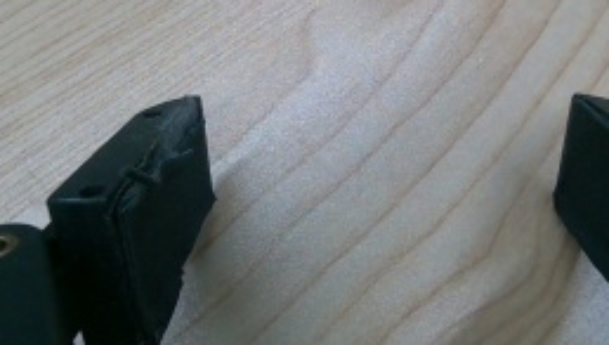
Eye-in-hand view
Query: How far does point (x=600, y=116) lie from the point of view of this shot (mm)?
Result: 78mm
Query: Point (x=310, y=225) or point (x=185, y=17), which one's closer?
Result: Point (x=310, y=225)
Query: What is the depth value of point (x=24, y=327) (mm)?
Result: 57mm
Query: Given point (x=357, y=308) and point (x=199, y=53), return the one closer to the camera.
Result: Point (x=357, y=308)
Query: Compute the depth of point (x=355, y=38) in camera coordinates. [mm]
Result: 123mm
Query: I'd like to know the distance between point (x=185, y=17) and point (x=24, y=327). [mm]
Result: 90mm
